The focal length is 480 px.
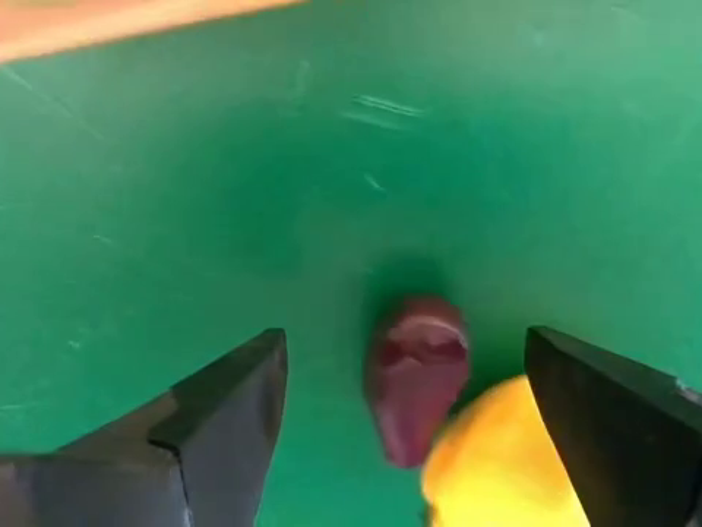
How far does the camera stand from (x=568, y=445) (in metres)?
0.09

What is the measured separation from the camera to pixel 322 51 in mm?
100

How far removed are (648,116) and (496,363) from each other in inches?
3.02

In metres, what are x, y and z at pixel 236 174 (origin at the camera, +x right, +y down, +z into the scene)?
(-0.027, -0.021, 0.113)

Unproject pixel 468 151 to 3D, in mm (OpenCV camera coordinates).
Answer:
(28, -26, 111)

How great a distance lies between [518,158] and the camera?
0.367ft

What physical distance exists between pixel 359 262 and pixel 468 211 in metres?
0.03

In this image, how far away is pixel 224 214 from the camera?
118mm

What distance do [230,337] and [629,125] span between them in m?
0.12

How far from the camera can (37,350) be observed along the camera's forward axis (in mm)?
137

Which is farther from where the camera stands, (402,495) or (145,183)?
(402,495)

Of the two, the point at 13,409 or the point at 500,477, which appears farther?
the point at 13,409

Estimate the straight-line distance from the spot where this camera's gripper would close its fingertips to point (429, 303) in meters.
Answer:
0.01

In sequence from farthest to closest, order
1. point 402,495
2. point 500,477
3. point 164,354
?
point 402,495 → point 164,354 → point 500,477

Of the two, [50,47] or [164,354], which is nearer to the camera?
[50,47]

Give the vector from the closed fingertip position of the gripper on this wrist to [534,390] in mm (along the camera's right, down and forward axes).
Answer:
(27, 7, -10)

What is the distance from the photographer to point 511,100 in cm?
10.5

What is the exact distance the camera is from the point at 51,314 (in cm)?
13.1

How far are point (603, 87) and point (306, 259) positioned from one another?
0.08 metres

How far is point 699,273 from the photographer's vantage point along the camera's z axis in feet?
0.42

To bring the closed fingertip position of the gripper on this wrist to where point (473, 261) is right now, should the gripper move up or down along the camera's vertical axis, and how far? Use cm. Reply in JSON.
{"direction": "up", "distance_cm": 2.1}

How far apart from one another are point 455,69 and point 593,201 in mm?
49

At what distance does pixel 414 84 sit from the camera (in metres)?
0.10

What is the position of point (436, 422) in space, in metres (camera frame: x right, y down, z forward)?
(0.022, 0.041, 0.121)

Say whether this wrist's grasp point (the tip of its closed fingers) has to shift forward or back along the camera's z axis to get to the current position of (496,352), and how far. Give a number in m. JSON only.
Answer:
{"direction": "forward", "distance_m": 0.030}

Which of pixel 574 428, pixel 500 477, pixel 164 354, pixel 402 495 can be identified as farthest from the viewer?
pixel 402 495

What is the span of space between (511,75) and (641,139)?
3.6 cm
